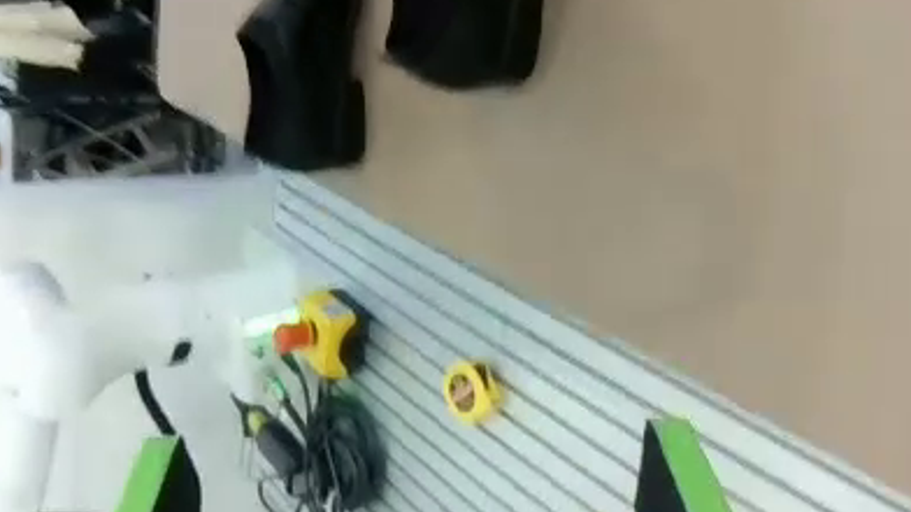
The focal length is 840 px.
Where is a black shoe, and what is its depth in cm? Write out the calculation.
Location: (305, 112)
Endpoints: (255, 11), (359, 13)
Apparent size = √((359 - 255)² + (13 - 11)²) = 104 px
True size ≈ 8.9 cm
Depth = focal length × true size / apparent size = 840 × 8.9 / 104 = 71.9 cm
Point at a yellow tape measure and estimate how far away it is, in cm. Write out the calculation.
Location: (472, 385)
Endpoints: (458, 363), (486, 417)
Apparent size = √((486 - 458)² + (417 - 363)²) = 61 px
True size ≈ 6.0 cm
Depth = focal length × true size / apparent size = 840 × 6.0 / 61 = 82.6 cm
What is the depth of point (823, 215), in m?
0.386
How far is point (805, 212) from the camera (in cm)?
39.5
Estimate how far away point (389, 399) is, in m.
0.963
